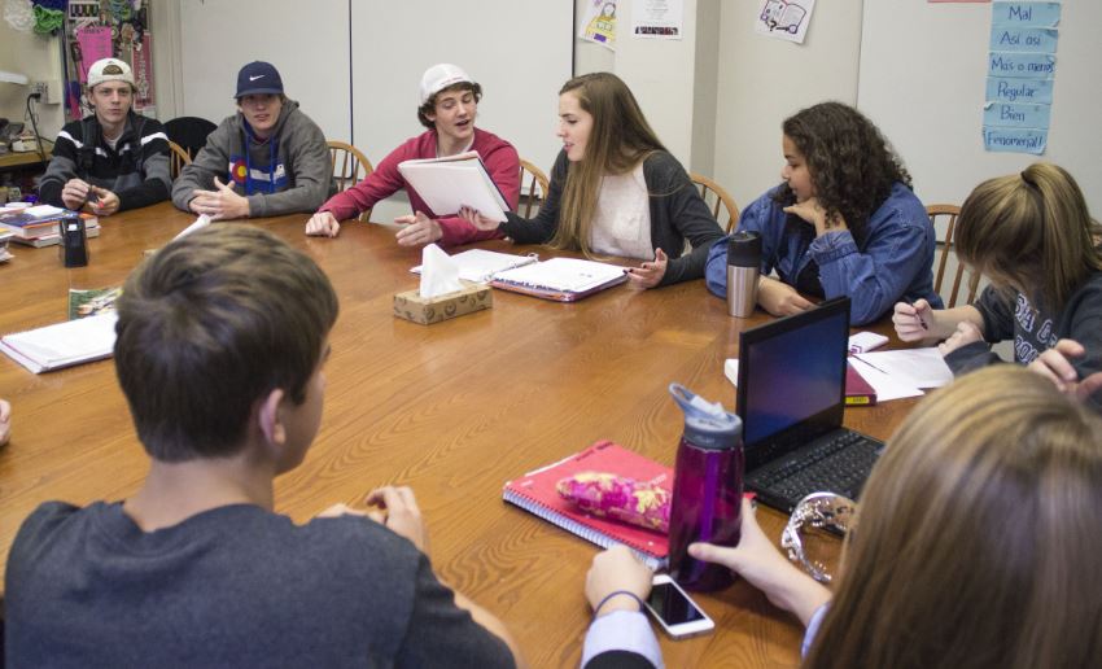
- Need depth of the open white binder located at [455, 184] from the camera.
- The depth is 351.2 cm.
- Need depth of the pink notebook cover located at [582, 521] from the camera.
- The depth is 204.4 cm.
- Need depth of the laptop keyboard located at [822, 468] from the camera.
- The depth is 217.6 cm.
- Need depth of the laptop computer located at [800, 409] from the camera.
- The depth is 221.3 cm.
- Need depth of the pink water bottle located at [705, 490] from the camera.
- The depth is 188.8 cm.
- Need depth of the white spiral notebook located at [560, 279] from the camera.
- The depth is 319.1 cm.
